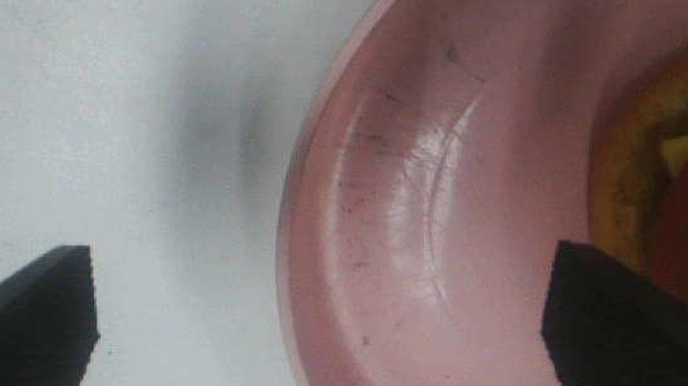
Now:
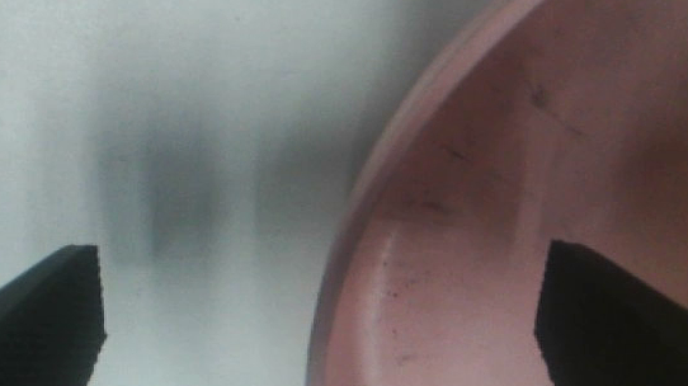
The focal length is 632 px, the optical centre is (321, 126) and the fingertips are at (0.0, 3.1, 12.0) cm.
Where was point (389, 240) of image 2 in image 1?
[340, 165]
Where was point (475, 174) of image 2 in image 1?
[406, 113]
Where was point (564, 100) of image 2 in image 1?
[471, 55]
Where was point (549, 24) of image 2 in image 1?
out of view
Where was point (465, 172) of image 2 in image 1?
[398, 111]
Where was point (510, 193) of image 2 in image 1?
[435, 128]
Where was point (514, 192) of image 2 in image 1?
[438, 127]
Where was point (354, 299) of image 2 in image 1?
[316, 212]
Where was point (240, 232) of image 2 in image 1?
[230, 161]
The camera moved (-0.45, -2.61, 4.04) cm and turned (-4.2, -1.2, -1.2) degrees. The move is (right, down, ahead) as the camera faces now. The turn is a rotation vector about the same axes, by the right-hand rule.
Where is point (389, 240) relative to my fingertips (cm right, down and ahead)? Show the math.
In image 1: (340, 165)
Lens distortion: small
Corrected for the turn = (340, 165) rotated by (4.2, 1.2, 1.2) degrees = (353, 119)
Disparity in y = 119 - 240 = -121 px
Pixels from centre = 119 - 126 = -7 px
Depth = (focal length · move down - pixels from centre · move ahead) / disparity = (632 · (-2.61) - (-7) · 4.04) / (-121) = (-1649.52 - (-28.28)) / (-121) = -1621.24 / (-121) = 13.4 cm
Right of the camera = (x - centre x) · depth / focal length = (389 - 321) · 13.4 / 632 = 1.4 cm
Down from the camera = (y - centre y) · depth / focal length = (240 - 126) · 13.4 / 632 = 2.4 cm
Offset = (right, down, depth) - fingertips = (1.4, 2.4, 13.4) - (0.0, 3.1, 12.0) = (1.4, -0.7, 1.4) cm
Would the fingertips close on that exact spot? maybe
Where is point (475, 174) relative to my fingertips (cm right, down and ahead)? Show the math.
In image 1: (406, 113)
Lens distortion: small
Corrected for the turn = (406, 113) rotated by (4.2, 1.2, 1.2) degrees = (421, 68)
Disparity in y = 68 - 174 = -106 px
Pixels from centre = 68 - 126 = -58 px
Depth = (focal length · move down - pixels from centre · move ahead) / disparity = (632 · (-2.61) - (-58) · 4.04) / (-106) = (-1649.52 - (-234.32)) / (-106) = -1415.2 / (-106) = 13.4 cm
Right of the camera = (x - centre x) · depth / focal length = (475 - 321) · 13.4 / 632 = 3.3 cm
Down from the camera = (y - centre y) · depth / focal length = (174 - 126) · 13.4 / 632 = 1.0 cm
Offset = (right, down, depth) - fingertips = (3.3, 1.0, 13.4) - (0.0, 3.1, 12.0) = (3.3, -2.1, 1.4) cm
Would the fingertips close on that exact spot? no
